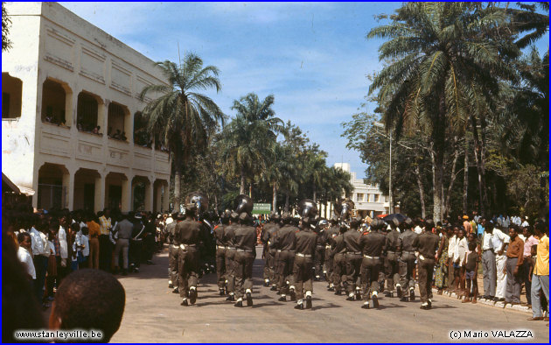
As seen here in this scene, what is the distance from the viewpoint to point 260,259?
26125 millimetres

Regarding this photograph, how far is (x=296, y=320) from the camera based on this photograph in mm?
10359

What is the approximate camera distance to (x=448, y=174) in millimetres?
41031

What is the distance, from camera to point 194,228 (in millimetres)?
12258

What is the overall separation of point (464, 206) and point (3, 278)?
32307mm

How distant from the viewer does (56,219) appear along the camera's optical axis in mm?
11578

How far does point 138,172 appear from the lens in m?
31.4

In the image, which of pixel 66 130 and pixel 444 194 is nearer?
pixel 66 130

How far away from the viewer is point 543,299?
11.1 m

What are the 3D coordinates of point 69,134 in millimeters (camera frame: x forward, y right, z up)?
(24344, -9065, 1675)

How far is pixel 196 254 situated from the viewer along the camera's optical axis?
12234 millimetres

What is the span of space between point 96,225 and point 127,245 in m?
1.55

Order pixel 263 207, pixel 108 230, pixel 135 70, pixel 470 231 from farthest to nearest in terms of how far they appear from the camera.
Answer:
1. pixel 263 207
2. pixel 135 70
3. pixel 470 231
4. pixel 108 230

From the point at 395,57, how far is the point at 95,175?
15.4m

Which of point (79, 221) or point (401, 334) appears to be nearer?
point (401, 334)

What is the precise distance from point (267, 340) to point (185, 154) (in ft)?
67.8

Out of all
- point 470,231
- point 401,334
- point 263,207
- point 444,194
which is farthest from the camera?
point 263,207

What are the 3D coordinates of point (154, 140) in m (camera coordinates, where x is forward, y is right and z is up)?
(29.97, -6.56, 1.73)

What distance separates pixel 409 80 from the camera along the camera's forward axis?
23.8 metres

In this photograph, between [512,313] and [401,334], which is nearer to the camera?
[401,334]

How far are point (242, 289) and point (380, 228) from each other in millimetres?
3646

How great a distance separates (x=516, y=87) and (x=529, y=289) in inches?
821

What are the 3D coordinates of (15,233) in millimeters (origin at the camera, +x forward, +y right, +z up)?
(9242, -4348, -1016)
